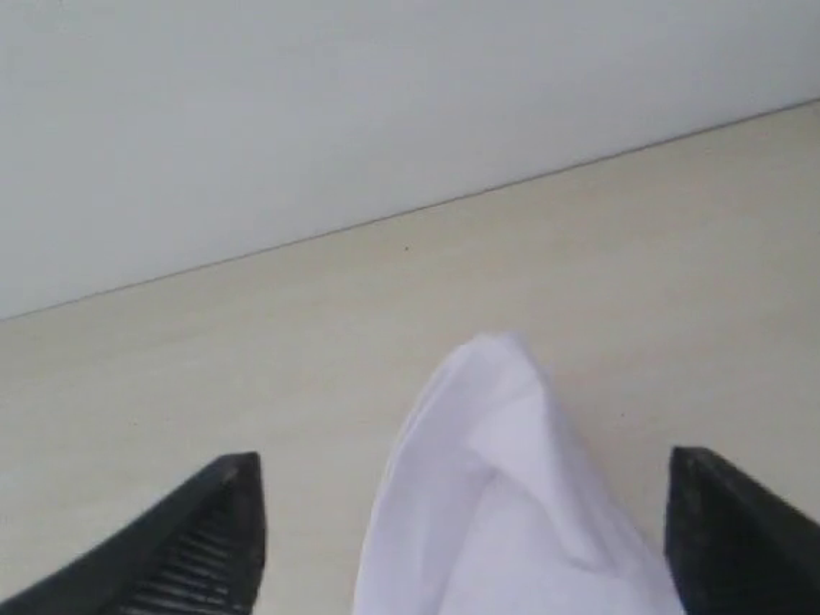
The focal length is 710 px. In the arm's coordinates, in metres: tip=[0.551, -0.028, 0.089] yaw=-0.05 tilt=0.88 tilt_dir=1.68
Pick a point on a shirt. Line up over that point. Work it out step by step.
Shirt: pixel (505, 546)
Going straight down, the gripper lands at: (533, 599)
Error right in the picture: about -0.009 m
Error up in the picture: about 0.017 m
Picture right, in the arm's axes = (cos(yaw), sin(yaw)) = (cos(-0.05), sin(-0.05)) = (0.999, -0.050)
Picture up, in the arm's axes = (-sin(yaw), cos(yaw)) = (0.050, 0.999)
Move = error right * picture right + error up * picture up = -0.009 * (0.999, -0.050) + 0.017 * (0.050, 0.999) = (-0.008, 0.017) m
New position = tip + move = (0.551, -0.028) + (-0.008, 0.017) = (0.543, -0.011) m
Length of the move = sqrt((-0.008)^2 + 0.017^2) = 0.019 m
Lined up before the move (within 0.02 m)? 0.019 < 0.02, so yes
